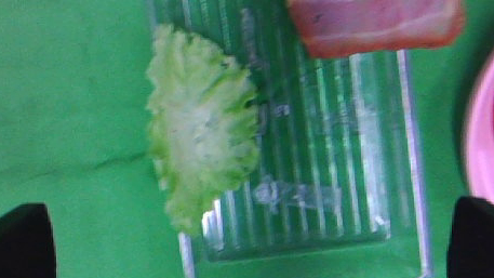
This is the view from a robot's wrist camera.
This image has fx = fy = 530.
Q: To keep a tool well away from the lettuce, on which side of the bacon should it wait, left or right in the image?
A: right
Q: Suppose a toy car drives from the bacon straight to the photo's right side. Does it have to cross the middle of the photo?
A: no
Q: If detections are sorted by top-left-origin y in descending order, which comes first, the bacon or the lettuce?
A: the lettuce
